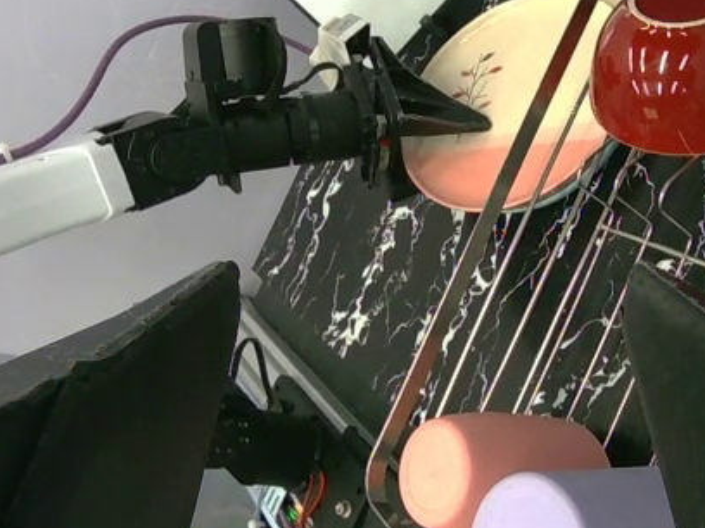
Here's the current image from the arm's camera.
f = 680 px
To set a cup down right next to the red bowl at pixel (x=688, y=52), which side of the image should it go on, right or left? Right.
After spinning the image a half circle, would the red bowl at pixel (x=688, y=52) lie left or right of centre? Left.
